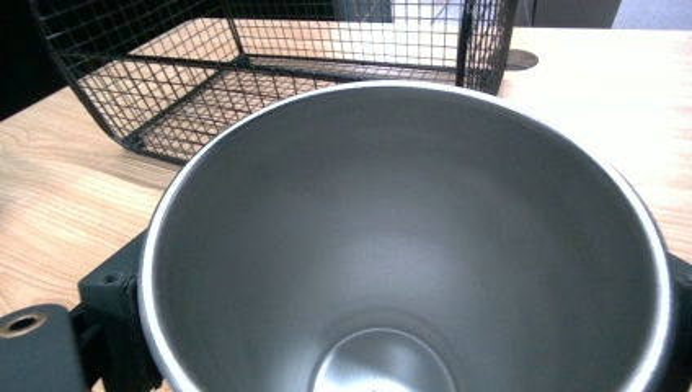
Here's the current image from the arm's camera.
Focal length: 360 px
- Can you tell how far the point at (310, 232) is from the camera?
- 11.4 cm.
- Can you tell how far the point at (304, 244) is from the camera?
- 11.4 cm.
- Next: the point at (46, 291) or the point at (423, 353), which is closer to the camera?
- The point at (423, 353).
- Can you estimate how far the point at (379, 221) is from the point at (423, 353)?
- 5.1 cm.
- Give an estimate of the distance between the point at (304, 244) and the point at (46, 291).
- 23.0 cm.
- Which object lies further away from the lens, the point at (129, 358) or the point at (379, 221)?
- The point at (379, 221).
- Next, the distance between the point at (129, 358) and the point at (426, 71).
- 36.1 cm.
